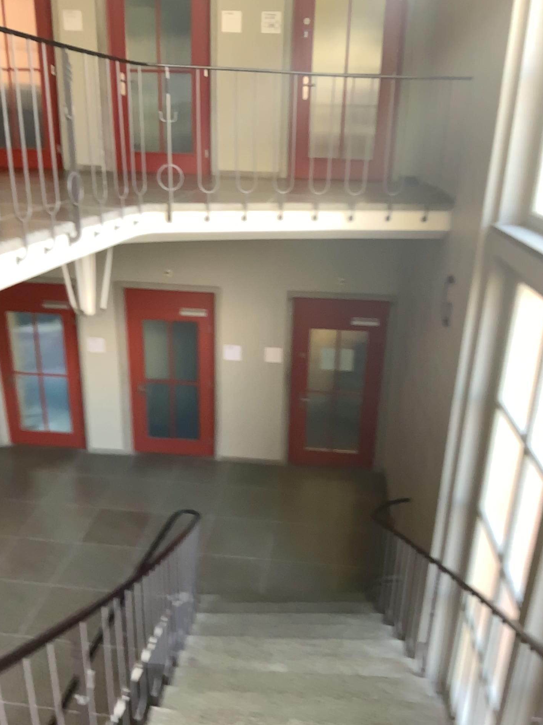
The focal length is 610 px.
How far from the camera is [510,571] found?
3416mm

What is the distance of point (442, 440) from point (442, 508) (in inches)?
20.9

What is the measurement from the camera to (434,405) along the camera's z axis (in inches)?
194

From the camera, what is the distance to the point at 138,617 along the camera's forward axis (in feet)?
9.77

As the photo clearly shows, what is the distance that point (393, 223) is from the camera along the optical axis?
187 inches

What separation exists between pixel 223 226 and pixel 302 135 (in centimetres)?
89

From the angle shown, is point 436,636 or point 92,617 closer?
point 92,617

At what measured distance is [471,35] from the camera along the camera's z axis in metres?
4.22

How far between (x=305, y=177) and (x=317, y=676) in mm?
3429

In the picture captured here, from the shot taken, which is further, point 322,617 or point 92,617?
point 322,617

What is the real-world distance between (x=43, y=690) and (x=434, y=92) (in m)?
4.38

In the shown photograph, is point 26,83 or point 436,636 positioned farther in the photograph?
point 436,636

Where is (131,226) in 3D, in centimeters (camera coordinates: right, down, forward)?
(-94, -92, 416)

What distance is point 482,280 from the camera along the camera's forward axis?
13.4ft

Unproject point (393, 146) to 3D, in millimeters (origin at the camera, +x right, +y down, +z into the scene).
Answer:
(939, -1652, 4701)

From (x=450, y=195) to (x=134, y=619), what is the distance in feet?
11.5

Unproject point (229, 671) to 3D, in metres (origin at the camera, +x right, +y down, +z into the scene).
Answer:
(-0.27, 1.93, 3.86)

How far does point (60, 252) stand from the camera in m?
3.41

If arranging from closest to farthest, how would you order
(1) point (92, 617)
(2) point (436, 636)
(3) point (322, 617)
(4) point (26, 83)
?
(1) point (92, 617) → (4) point (26, 83) → (2) point (436, 636) → (3) point (322, 617)

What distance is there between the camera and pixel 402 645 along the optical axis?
4.42m

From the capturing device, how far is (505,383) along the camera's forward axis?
13.0ft

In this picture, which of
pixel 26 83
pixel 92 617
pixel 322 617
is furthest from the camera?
pixel 322 617

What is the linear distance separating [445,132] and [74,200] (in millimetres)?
2675
